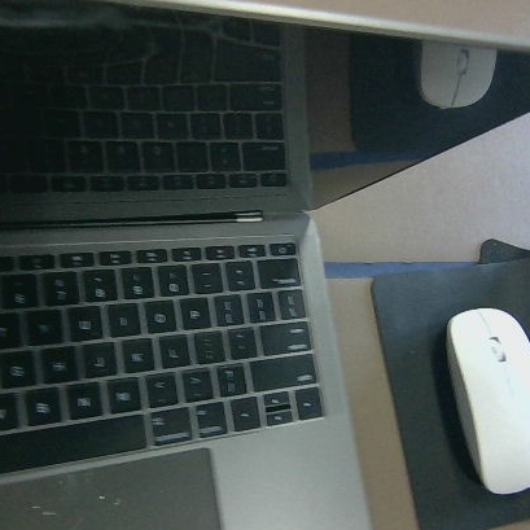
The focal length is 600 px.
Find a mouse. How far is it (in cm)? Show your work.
Pixel: (498, 381)
Opposite edges: (480, 309), (523, 490)
Size in pixels = √((523 - 480)² + (490 - 309)²) = 186 px
Real size ≈ 11.2 cm
Depth = focal length × real size / size in pixels = 600 × 11.2 / 186 = 36.1 cm
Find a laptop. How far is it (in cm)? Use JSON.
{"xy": [97, 394], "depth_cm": 30.0}
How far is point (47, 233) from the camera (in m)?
0.306
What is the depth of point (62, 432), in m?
0.291
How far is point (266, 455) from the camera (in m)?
0.324
